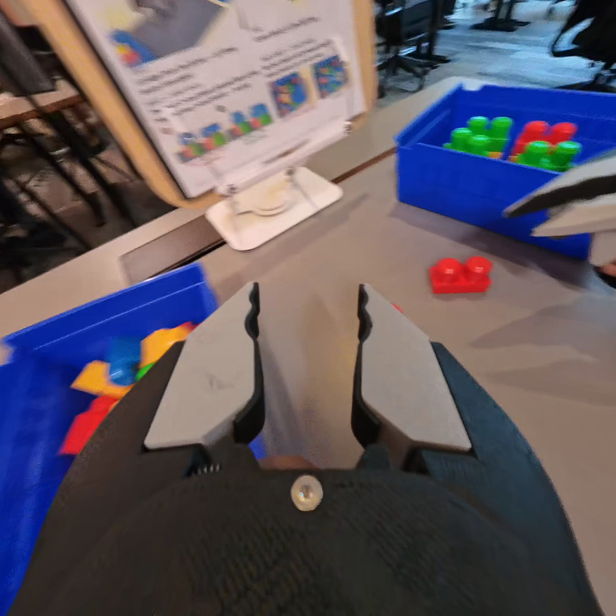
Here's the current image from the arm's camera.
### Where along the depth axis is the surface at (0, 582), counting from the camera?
The depth is 19.2 centimetres.

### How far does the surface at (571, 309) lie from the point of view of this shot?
Roughly 30.0 centimetres from the viewpoint.

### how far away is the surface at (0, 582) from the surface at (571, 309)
Looks like 56.9 centimetres.

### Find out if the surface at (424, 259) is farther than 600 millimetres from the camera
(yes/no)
No

